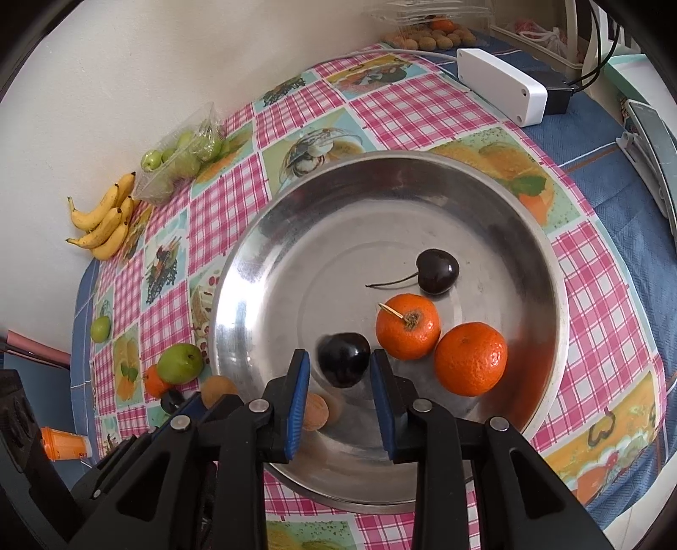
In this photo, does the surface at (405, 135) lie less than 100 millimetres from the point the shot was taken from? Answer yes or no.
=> no
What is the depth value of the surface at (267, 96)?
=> From the viewpoint of this photo, the surface at (267, 96) is 334 millimetres away.
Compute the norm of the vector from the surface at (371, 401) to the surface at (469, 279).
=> The surface at (469, 279) lies at a distance from the surface at (371, 401) of about 98 millimetres.
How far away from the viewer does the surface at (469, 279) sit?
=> Looking through the camera, the surface at (469, 279) is about 149 millimetres away.
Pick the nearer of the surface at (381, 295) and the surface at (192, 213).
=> Weighing the surface at (381, 295) against the surface at (192, 213) for camera distance, the nearer is the surface at (381, 295).
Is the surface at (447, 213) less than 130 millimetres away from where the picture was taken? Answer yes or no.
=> no
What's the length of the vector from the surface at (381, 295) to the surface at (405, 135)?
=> The direct distance between the surface at (381, 295) and the surface at (405, 135) works out to 155 millimetres.
